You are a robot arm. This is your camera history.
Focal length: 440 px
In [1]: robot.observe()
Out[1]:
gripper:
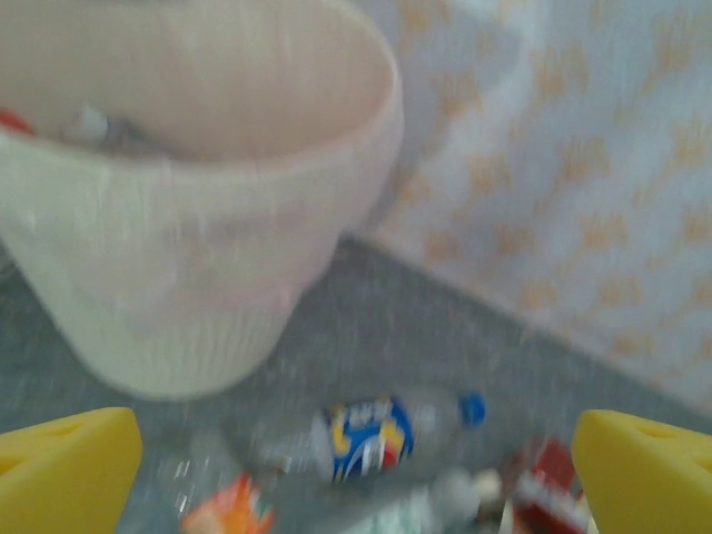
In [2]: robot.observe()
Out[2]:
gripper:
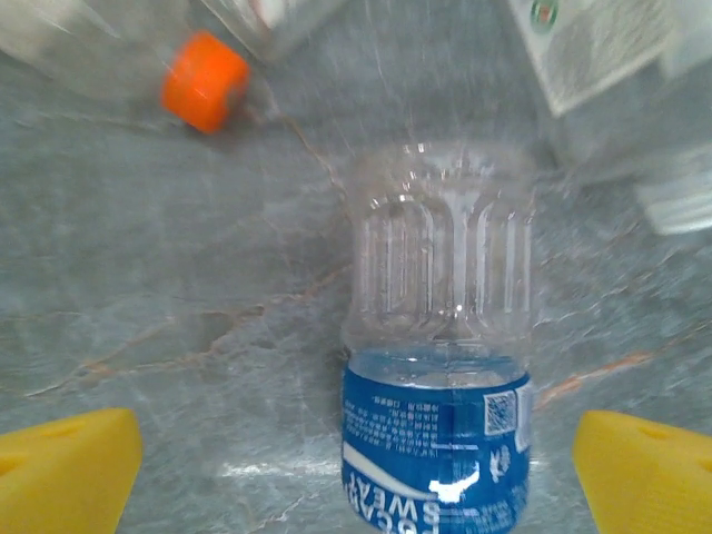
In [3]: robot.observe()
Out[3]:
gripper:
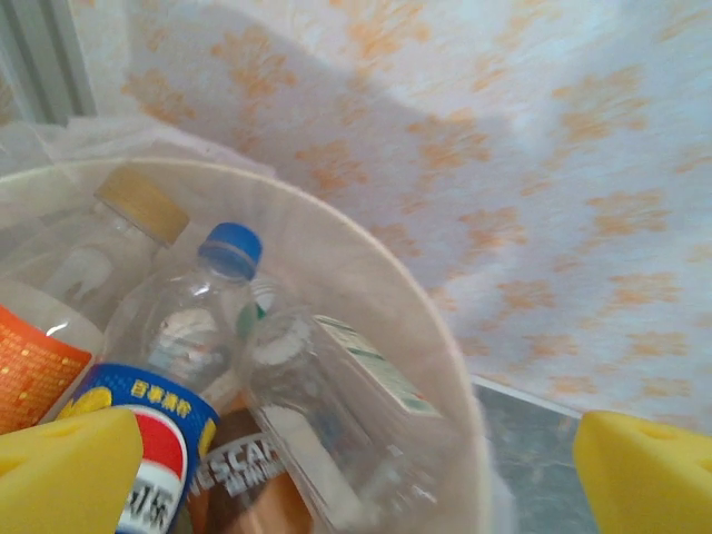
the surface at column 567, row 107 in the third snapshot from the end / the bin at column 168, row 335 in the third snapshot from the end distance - 40 centimetres.
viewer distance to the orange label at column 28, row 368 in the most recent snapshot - 17 centimetres.
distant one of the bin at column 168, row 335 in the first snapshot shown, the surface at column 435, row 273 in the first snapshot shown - The surface at column 435, row 273 in the first snapshot shown.
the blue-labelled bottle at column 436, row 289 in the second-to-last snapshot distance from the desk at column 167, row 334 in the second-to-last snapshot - 11 centimetres.
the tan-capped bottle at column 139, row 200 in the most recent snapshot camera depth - 21 centimetres.
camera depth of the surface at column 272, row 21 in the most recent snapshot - 27 centimetres.
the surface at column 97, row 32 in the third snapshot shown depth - 30 centimetres.
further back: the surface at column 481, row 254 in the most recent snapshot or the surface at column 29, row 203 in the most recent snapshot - The surface at column 481, row 254 in the most recent snapshot.
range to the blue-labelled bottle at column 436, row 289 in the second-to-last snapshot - 13 centimetres.
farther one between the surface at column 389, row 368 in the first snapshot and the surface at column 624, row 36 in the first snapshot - The surface at column 389, row 368 in the first snapshot.
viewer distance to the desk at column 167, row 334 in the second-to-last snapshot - 17 centimetres.
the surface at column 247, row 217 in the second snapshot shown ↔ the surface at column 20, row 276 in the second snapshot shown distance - 9 centimetres.
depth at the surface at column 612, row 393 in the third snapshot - 52 centimetres.
